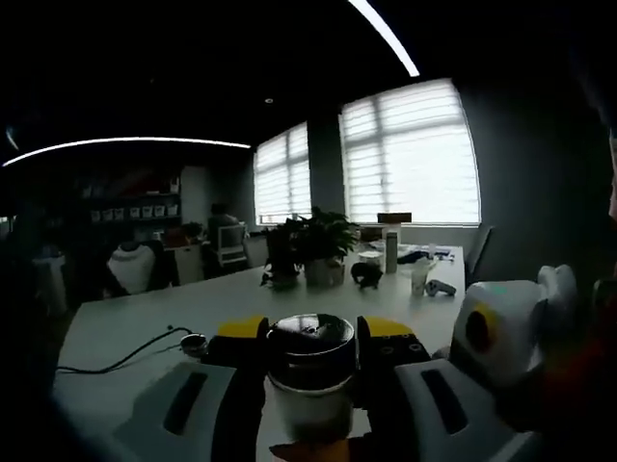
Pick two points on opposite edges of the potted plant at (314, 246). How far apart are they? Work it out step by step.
Actual size ≈ 26.2 cm
Edge pixels: (292, 241), (346, 255)
Apparent size = sqrt((346 - 292)^2 + (255 - 241)^2) = 56 px
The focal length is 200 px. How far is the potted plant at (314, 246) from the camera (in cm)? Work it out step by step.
Distance from the camera = focal length * actual size / apparent size = 200 * 26.2 / 56 = 93.6 cm
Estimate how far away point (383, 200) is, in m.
2.382
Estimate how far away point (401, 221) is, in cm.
168.6
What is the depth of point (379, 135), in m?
2.290
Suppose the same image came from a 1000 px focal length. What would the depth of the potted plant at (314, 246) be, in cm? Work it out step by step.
Distance from the camera = focal length * actual size / apparent size = 1000 * 26.2 / 56 = 467.9 cm
